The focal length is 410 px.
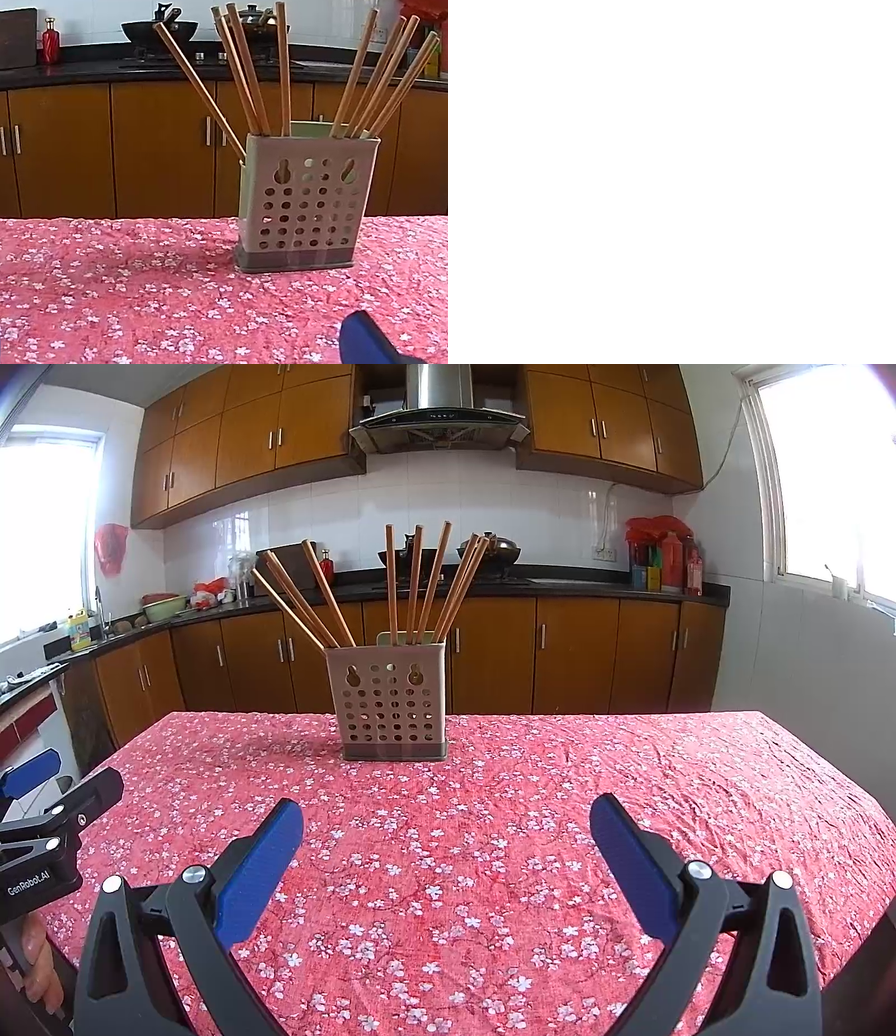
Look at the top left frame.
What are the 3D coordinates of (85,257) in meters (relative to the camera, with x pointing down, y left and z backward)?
(0.080, 0.148, -0.420)

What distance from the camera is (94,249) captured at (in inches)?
17.17

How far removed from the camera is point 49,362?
0.867 feet

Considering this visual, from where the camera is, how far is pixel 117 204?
1.516 meters

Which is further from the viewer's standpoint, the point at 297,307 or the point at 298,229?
the point at 298,229

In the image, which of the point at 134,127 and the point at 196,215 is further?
the point at 196,215

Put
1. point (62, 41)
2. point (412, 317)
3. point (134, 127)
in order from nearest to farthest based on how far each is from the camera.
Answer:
point (412, 317) < point (134, 127) < point (62, 41)

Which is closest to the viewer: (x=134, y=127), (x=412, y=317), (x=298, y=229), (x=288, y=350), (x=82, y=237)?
(x=288, y=350)

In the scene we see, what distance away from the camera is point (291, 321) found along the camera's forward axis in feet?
1.102

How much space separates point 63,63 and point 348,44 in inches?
57.06

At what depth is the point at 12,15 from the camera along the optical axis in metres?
1.650

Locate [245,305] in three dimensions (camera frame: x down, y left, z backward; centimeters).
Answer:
(10.9, -2.1, -35.8)

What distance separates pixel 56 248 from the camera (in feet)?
1.410

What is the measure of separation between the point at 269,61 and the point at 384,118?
142.2 cm

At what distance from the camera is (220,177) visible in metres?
1.559

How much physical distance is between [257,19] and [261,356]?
1.515 metres

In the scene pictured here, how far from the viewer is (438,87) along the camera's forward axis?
1.601 m

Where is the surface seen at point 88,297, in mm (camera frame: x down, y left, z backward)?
(106, 124, -353)

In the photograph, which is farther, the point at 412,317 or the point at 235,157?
the point at 235,157

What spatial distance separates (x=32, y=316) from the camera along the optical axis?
31.4cm

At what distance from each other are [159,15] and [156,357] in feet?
4.923

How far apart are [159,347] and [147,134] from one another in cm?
121.4

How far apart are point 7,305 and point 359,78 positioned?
1.489m
